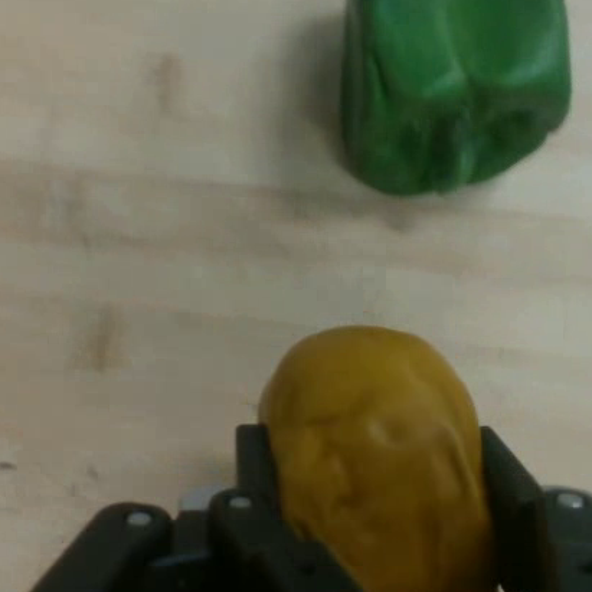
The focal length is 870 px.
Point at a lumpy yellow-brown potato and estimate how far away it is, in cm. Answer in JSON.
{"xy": [376, 450], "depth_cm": 15.3}
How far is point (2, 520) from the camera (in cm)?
28.3
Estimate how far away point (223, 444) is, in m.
0.288
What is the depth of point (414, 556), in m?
0.148
